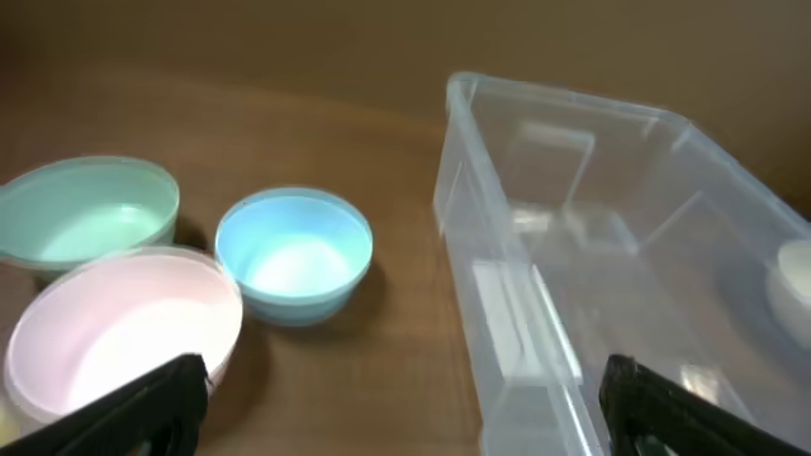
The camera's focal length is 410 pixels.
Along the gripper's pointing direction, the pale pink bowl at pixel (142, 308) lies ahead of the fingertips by 16.4 centimetres.
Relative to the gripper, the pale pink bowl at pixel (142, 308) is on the left.
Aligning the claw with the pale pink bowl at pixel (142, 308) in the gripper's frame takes 18.7 centimetres to the left and 10.6 centimetres down.
